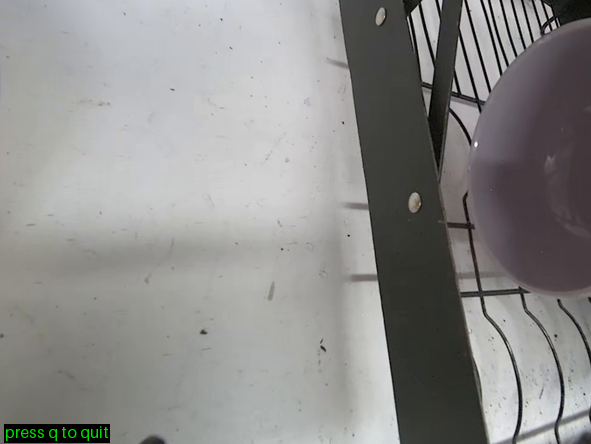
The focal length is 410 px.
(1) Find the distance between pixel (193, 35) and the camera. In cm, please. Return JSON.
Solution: {"result_cm": 22.5}
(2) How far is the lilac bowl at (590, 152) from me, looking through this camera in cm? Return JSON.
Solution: {"result_cm": 19.2}
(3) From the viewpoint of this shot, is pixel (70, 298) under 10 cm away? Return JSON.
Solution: {"result": false}
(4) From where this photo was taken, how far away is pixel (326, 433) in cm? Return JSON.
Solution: {"result_cm": 18.4}
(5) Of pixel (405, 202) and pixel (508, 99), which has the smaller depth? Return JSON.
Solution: {"result": "pixel (405, 202)"}
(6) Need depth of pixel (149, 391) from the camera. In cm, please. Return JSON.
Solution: {"result_cm": 16.6}
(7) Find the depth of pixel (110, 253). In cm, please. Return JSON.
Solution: {"result_cm": 17.7}
